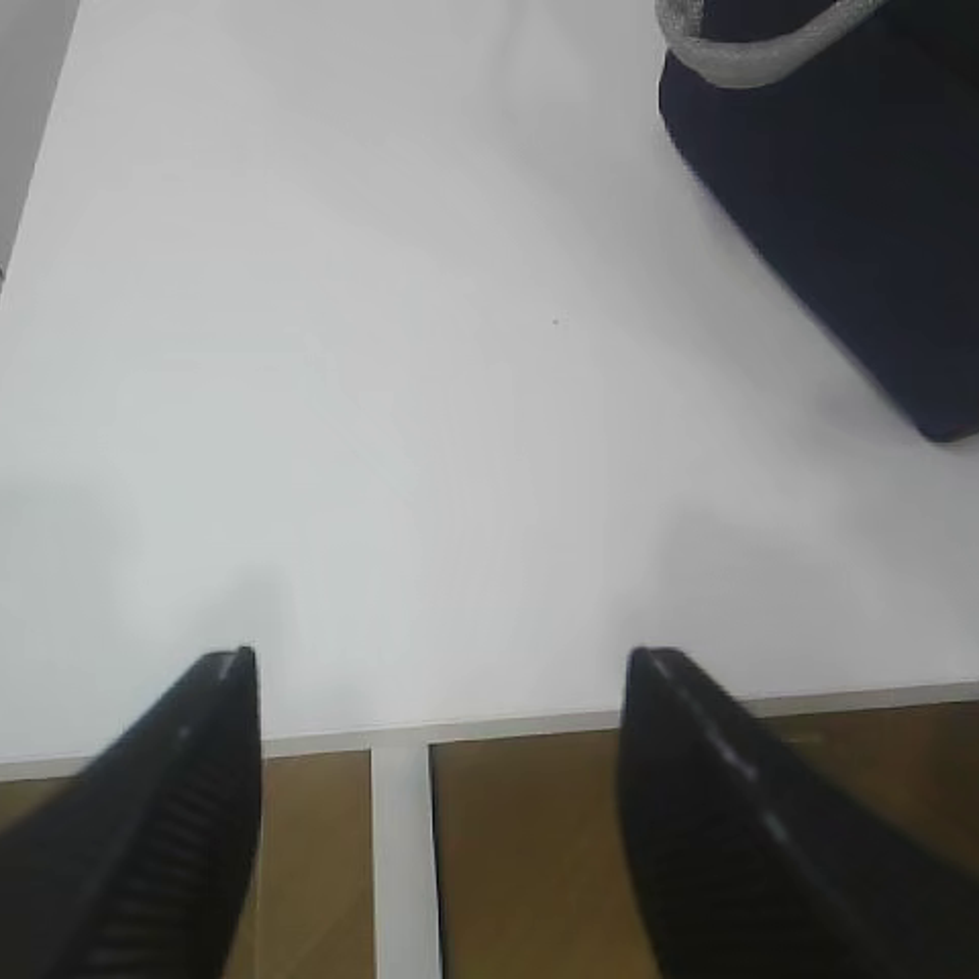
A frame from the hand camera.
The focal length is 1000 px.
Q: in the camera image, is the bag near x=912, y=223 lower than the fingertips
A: no
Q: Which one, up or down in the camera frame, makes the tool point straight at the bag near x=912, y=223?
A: up
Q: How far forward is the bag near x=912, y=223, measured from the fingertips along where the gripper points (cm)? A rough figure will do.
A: 25
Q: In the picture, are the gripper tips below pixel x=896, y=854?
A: no
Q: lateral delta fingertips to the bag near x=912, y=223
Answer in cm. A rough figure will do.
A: right by 16
